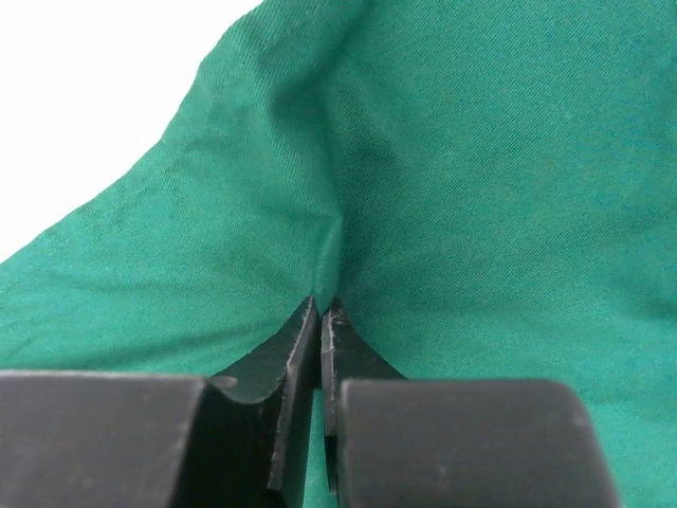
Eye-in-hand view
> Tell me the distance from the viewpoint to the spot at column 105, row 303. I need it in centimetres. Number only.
16.0
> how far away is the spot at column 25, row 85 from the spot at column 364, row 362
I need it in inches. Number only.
5.7
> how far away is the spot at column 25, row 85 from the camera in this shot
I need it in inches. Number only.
5.4
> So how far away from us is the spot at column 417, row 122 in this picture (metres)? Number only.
0.127
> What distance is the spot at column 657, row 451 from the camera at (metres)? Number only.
0.147
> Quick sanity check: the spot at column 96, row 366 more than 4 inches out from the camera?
yes
